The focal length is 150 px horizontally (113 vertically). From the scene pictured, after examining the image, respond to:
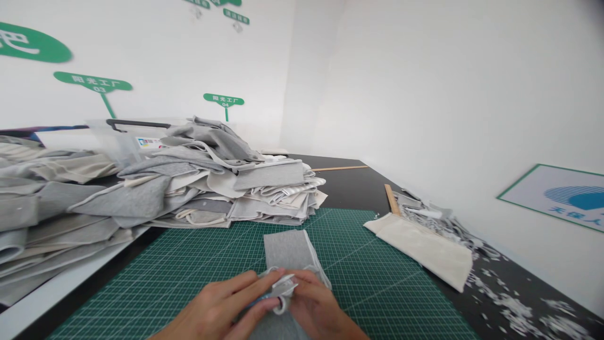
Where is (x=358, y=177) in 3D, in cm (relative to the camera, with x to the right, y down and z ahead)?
(36.3, 6.7, 88.6)

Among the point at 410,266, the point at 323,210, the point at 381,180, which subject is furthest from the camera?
the point at 381,180

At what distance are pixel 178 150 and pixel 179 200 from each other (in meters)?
0.17

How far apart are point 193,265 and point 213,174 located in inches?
10.21

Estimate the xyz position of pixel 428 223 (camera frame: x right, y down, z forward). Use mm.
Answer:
(434, 242, 484)

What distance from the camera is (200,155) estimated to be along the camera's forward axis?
38.6 cm

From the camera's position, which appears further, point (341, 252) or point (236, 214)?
point (236, 214)

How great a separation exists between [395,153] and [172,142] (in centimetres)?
140.7

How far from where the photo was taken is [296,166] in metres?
0.43

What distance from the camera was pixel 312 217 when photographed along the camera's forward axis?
1.531 feet

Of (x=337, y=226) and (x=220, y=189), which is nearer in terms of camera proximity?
(x=220, y=189)

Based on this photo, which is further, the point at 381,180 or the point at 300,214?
the point at 381,180

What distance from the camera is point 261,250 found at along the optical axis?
1.095 ft

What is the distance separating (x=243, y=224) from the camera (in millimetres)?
406

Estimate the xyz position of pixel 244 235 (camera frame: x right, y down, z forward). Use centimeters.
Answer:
(-13.9, 22.6, 37.1)

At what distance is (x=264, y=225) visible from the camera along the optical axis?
411mm

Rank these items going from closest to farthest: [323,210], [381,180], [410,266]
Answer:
1. [410,266]
2. [323,210]
3. [381,180]

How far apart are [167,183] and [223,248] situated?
0.24m

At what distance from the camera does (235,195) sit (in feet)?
1.28

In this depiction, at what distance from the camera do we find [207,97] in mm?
1248

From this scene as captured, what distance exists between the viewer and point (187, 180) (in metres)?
0.36

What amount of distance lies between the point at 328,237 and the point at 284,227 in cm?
12.5

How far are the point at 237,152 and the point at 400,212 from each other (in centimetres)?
65.6
